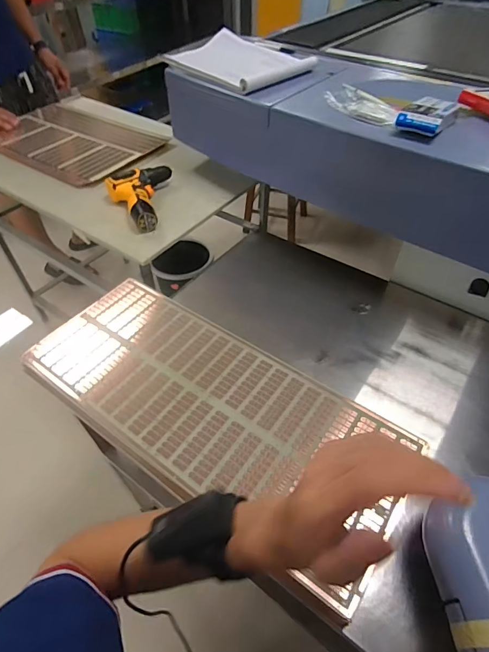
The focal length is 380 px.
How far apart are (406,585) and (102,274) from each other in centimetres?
166.6

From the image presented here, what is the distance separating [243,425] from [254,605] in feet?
1.977

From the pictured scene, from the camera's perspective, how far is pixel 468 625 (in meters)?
0.359

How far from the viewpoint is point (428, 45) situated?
199.3 centimetres

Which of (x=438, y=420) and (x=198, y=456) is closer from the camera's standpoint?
(x=198, y=456)

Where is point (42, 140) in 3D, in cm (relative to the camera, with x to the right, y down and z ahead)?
(-58.1, -53.3, 112.0)

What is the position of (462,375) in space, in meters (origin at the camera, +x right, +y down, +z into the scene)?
(0.374, 0.085, 0.653)

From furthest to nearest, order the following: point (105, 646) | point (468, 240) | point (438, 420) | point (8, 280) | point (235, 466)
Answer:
point (8, 280) > point (468, 240) > point (438, 420) > point (235, 466) > point (105, 646)

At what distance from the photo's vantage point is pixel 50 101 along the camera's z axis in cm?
140.4

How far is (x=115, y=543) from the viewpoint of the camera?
0.345 meters

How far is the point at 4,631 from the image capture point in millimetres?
249

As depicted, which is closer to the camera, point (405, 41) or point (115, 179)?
point (115, 179)

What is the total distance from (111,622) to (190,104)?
963 mm

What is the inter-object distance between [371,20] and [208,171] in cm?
70.7

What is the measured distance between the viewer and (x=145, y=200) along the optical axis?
0.836 meters

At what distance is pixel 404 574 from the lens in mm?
458

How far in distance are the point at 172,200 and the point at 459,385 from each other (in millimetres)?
727

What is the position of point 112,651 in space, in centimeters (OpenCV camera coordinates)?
(-10.1, 25.1, 28.8)

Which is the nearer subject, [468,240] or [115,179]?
[468,240]

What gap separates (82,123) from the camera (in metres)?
1.550

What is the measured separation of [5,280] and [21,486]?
109.9 cm

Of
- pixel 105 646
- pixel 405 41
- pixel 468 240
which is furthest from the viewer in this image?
pixel 405 41

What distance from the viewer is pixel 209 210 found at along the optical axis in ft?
2.952
